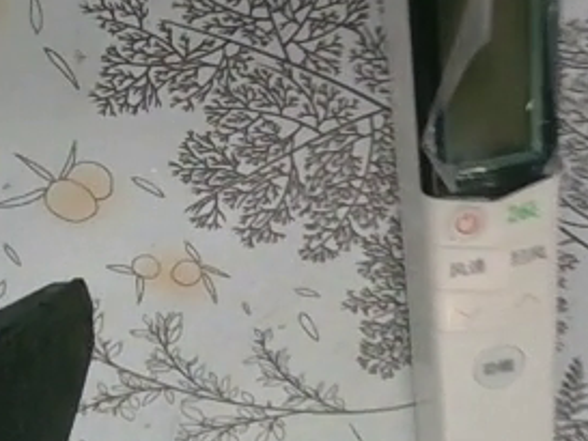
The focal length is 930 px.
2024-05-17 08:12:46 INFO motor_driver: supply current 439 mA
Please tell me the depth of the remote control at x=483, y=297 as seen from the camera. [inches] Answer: 7.6 inches.
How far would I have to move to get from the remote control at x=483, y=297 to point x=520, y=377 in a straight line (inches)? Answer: 1.0 inches.
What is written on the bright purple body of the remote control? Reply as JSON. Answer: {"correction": "The remote control's body is white, not bright purple.", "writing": "Blurry labels that look like Chinese characters"}
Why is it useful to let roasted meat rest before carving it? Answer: Resting helps the meat hold on to its juices when it is cut.
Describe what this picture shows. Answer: A white remote control with a dark screen lies on a pale surface printed with branches, leaves and orange-tinted fruit, with a dark gripper finger at the lower left.
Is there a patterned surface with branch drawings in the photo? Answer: Yes, there is.
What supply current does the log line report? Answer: 439 mA
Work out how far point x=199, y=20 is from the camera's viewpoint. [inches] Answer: 7.2 inches.
